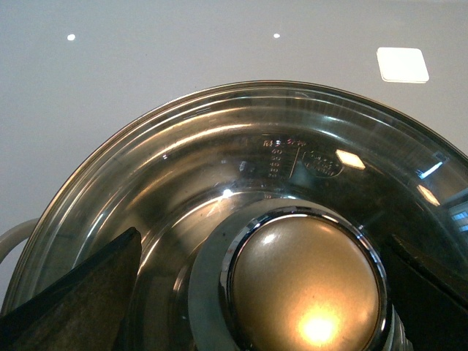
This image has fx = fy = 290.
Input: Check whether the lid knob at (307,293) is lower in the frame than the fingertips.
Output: Yes
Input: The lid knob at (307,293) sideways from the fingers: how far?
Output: Right by 10 mm
